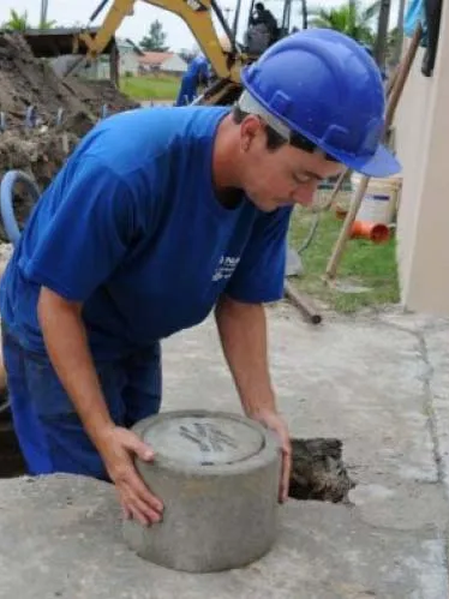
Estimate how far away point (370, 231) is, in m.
8.047
